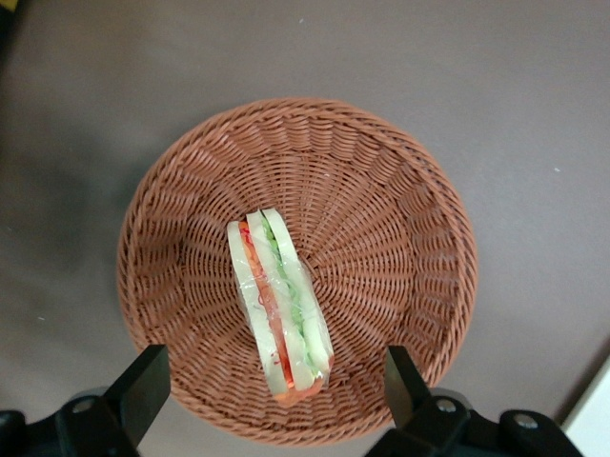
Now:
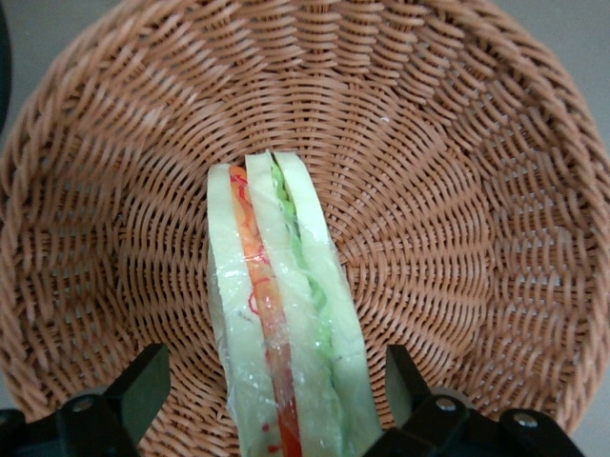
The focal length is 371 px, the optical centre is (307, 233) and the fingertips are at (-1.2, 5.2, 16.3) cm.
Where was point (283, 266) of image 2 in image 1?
[273, 279]
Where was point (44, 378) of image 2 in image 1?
[146, 330]
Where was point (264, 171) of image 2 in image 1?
[258, 224]
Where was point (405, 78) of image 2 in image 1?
[334, 150]
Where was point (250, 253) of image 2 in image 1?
[256, 274]
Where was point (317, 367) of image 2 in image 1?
[292, 325]
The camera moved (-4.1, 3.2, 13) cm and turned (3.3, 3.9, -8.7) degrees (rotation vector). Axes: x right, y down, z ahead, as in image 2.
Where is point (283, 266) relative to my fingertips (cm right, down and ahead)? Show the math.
Same point in image 1: (273, 279)
Lens distortion: small
With the camera's turn undone = (273, 279) rotated by (-3.3, -3.9, 8.7) degrees = (239, 294)
Parallax in x = 239 − 283 = -44 px
Pixels from centre = 239 − 307 = -68 px
Depth = (focal length × move right − pixels from centre × move ahead) ÷ parallax = (371 × (-4.1) − (-68) × 13) ÷ (-44) = (-1521.1 − (-884)) ÷ (-44) = -637.1 ÷ (-44) = 14.5 cm
Right of the camera = (x − centre x) × depth ÷ focal length = (283 − 307) × 14.5 ÷ 371 = -0.9 cm
Down from the camera = (y − centre y) × depth ÷ focal length = (266 − 233) × 14.5 ÷ 371 = 1.3 cm
From the fingertips = (right, down, depth) − fingertips = (-0.9, 1.3, 14.5) − (-1.2, 5.2, 16.3) = (0.3, -3.9, -1.8) cm
Would the fingertips close on that exact spot? no
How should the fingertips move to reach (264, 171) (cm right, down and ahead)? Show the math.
Same point in image 1: (258, 224)
Lens distortion: small
With the camera's turn undone = (258, 224) rotated by (-3.3, -3.9, 8.7) degrees = (232, 236)
Parallax in y = 236 − 171 = 65 px
Pixels from centre = 236 − 233 = 3 px
Depth = (focal length × move down − pixels from centre × move ahead) ÷ parallax = (371 × 3.2 − 3 × 13) ÷ 65 = (1187.2 − 39) ÷ 65 = 1148.2 ÷ 65 = 17.7 cm
Right of the camera = (x − centre x) × depth ÷ focal length = (264 − 307) × 17.7 ÷ 371 = -2.1 cm
Down from the camera = (y − centre y) × depth ÷ focal length = (171 − 233) × 17.7 ÷ 371 = -3.0 cm
From the fingertips = (right, down, depth) − fingertips = (-2.1, -3.0, 17.7) − (-1.2, 5.2, 16.3) = (-0.9, -8.2, 1.4) cm
Would the fingertips close on that exact spot? no
